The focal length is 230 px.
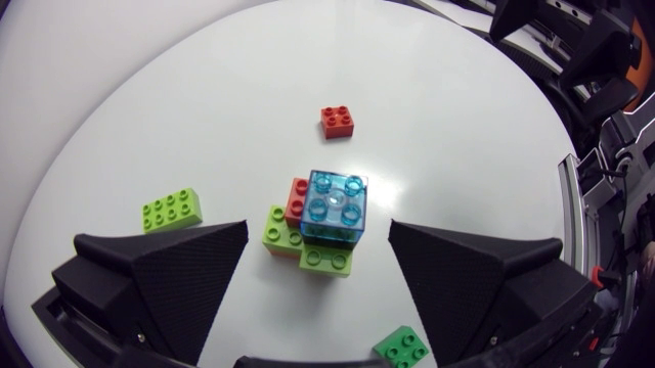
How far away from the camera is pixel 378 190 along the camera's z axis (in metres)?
0.226

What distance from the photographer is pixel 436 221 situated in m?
0.205

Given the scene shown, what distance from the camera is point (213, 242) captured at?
77 mm

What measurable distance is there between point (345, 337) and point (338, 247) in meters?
0.089

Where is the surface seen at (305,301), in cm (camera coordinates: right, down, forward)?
(-0.9, 11.0, 16.7)

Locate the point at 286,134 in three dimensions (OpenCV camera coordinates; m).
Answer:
(-0.035, -0.037, 0.267)

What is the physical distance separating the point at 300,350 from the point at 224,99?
316 millimetres

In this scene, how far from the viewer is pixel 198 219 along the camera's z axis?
198 millimetres

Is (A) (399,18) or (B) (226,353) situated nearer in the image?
(B) (226,353)

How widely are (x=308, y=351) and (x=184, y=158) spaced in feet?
0.794

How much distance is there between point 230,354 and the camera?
0.135 m

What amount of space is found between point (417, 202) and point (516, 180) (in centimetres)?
17.3

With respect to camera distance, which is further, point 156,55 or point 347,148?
point 156,55

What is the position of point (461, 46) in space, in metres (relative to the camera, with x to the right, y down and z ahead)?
(0.368, -0.305, 0.451)

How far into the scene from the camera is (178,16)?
0.431m

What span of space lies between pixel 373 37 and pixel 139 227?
0.519 m

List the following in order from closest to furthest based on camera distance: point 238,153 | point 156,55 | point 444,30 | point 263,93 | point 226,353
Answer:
point 226,353 → point 238,153 → point 263,93 → point 156,55 → point 444,30

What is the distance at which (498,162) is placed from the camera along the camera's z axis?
0.809 feet

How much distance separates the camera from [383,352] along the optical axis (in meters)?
0.125

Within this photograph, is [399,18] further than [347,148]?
Yes

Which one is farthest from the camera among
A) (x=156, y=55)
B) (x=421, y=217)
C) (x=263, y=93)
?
(x=156, y=55)

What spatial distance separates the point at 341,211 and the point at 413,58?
1.290 ft

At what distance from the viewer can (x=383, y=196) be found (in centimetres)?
22.2
